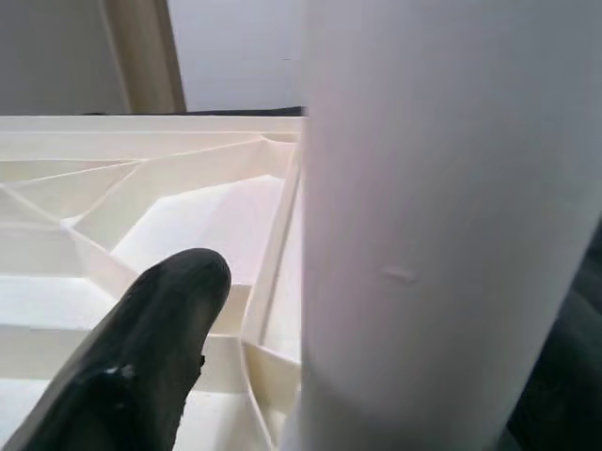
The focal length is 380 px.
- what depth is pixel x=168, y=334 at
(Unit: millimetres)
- Approximately 65 mm.
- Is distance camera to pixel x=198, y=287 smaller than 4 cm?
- No.
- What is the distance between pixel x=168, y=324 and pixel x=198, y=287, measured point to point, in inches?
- Approximately 0.5 in.
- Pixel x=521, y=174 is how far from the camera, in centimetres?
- Approximately 4.4 cm.
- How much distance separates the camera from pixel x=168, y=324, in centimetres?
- Approximately 6.6 cm.
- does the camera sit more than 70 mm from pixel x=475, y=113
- No.
